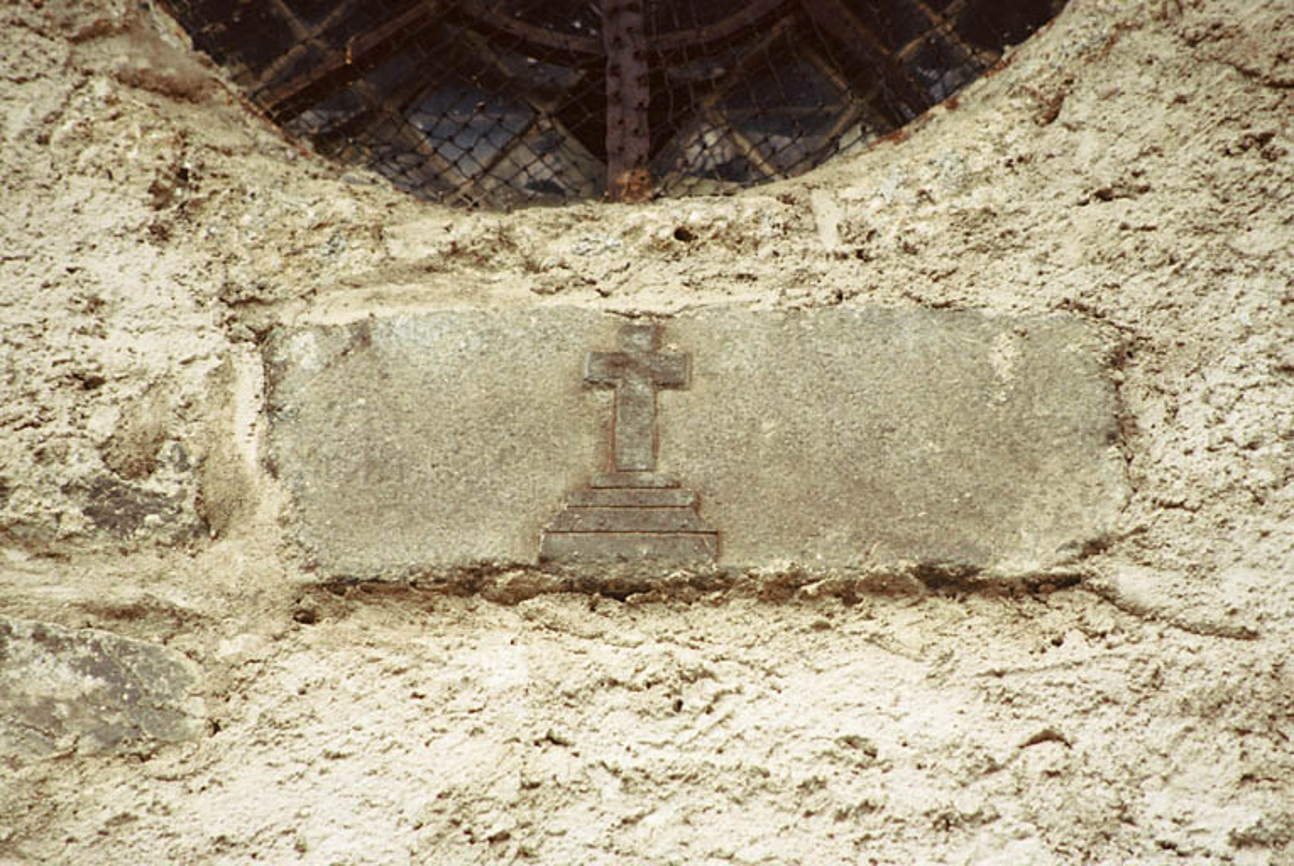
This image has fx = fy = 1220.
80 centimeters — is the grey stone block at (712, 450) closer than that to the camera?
no

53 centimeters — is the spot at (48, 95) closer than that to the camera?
no

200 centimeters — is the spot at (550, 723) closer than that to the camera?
yes

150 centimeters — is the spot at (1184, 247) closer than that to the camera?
yes

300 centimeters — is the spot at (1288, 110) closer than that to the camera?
yes

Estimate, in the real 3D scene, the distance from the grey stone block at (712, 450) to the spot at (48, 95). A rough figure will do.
roughly 72 centimeters

